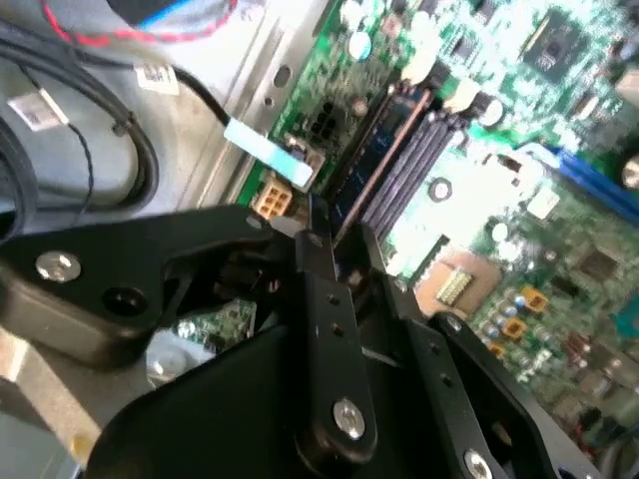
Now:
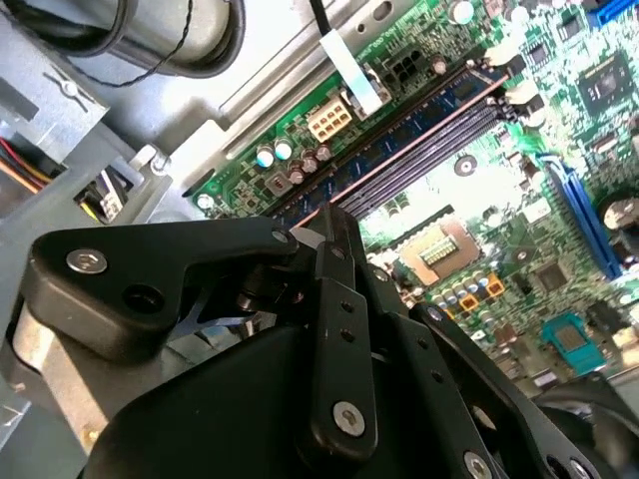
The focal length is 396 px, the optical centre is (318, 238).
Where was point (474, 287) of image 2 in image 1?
[513, 310]
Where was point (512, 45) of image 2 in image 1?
[429, 53]
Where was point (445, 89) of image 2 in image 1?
[377, 127]
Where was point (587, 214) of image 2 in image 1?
[602, 185]
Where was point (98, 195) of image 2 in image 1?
hidden
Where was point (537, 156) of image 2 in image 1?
[514, 149]
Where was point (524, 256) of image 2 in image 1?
[555, 256]
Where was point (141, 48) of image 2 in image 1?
[61, 211]
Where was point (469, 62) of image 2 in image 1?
[391, 89]
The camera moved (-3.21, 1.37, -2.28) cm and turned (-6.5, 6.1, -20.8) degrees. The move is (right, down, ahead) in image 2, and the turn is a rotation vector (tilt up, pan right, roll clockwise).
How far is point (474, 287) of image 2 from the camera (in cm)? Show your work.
Match in image 1: (513, 310)
Lens distortion: small
With the camera's turn undone = (513, 310) rotated by (6.5, -6.1, 20.8) degrees = (433, 316)
Disparity in x = 433 - 474 = -41 px
Pixels from centre = 433 - 318 = 115 px
Depth = (focal length · move right - pixels from centre · move ahead) / disparity = (396 · (-3.21) - 115 · (-2.28)) / (-41) = (-1271.16 - (-262.2)) / (-41) = -1008.96 / (-41) = 24.6 cm
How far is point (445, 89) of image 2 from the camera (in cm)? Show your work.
Match in image 1: (377, 127)
Lens distortion: small
With the camera's turn undone = (377, 127) rotated by (6.5, -6.1, 20.8) degrees = (381, 102)
Disparity in x = 381 - 445 = -64 px
Pixels from centre = 381 - 318 = 63 px
Depth = (focal length · move right - pixels from centre · move ahead) / disparity = (396 · (-3.21) - 63 · (-2.28)) / (-64) = (-1271.16 - (-143.64)) / (-64) = -1127.52 / (-64) = 17.6 cm
